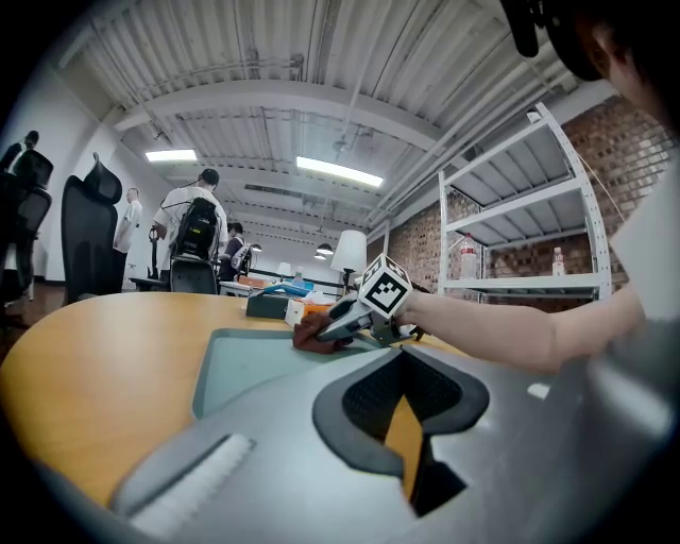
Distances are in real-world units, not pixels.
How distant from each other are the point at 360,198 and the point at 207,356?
3.49 meters

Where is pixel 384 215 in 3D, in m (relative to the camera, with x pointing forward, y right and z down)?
(3.463, 0.940, -1.251)

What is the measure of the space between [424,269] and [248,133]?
3556 millimetres

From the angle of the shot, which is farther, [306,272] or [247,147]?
[306,272]

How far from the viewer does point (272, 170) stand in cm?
283.0

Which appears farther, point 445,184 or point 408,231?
point 408,231

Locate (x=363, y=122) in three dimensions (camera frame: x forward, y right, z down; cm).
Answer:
(141.4, 23.9, -165.7)

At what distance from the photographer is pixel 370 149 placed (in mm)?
2101

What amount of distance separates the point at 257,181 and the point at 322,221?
1.93 m

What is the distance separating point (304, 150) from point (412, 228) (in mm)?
2362

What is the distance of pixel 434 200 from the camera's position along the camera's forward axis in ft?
7.58

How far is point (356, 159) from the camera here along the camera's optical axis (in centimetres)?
236.9

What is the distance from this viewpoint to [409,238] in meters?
2.84

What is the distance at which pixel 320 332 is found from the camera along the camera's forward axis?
0.29 m

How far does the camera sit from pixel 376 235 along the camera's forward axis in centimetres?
412.2

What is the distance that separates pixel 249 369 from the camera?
178 millimetres

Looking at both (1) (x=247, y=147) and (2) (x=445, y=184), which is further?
(1) (x=247, y=147)
